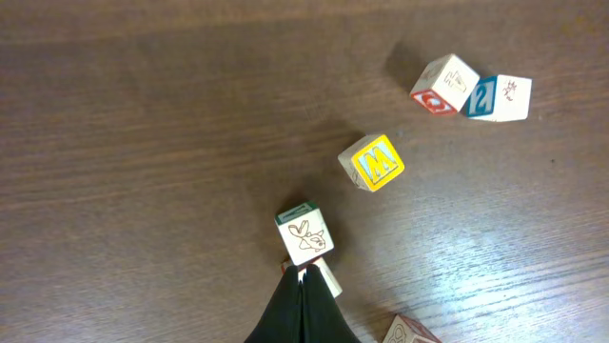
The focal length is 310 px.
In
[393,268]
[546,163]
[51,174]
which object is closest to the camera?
[51,174]

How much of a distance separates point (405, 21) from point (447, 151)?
110 millimetres

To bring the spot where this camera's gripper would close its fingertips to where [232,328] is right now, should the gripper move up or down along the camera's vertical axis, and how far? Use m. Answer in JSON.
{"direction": "down", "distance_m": 0.084}

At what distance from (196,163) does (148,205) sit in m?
0.04

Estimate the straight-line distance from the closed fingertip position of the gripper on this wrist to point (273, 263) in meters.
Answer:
0.15

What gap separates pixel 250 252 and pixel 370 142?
0.392 ft

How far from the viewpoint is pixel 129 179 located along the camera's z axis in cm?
21.3

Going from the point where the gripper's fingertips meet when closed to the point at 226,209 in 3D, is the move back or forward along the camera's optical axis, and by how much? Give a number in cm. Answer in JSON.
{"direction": "forward", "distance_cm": 13.2}

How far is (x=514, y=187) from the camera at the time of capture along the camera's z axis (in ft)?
0.90

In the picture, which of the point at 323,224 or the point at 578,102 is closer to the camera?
the point at 323,224

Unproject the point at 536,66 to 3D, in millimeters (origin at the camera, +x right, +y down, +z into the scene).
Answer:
(204, -94, 270)

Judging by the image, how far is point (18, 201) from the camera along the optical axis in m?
0.20

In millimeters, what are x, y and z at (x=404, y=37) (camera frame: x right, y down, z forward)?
(79, -107, 245)

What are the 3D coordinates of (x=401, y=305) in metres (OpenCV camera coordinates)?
(0.080, 0.112, 0.259)

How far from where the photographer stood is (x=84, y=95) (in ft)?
0.67

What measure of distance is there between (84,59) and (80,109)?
33 millimetres

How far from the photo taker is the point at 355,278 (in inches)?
9.82

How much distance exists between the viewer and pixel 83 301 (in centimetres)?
21.2

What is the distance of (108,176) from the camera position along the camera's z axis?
8.27 inches

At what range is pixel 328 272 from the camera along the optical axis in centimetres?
21.3

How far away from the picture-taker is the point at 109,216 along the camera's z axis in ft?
0.69

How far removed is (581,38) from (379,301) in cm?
29.8

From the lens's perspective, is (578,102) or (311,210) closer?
(311,210)

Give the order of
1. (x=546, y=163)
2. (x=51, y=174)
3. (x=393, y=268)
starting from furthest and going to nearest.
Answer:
1. (x=546, y=163)
2. (x=393, y=268)
3. (x=51, y=174)

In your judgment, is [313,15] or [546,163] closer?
[313,15]

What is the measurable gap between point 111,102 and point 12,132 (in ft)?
0.20

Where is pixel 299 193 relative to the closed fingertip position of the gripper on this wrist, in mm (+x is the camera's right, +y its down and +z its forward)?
(-4, -17, 141)
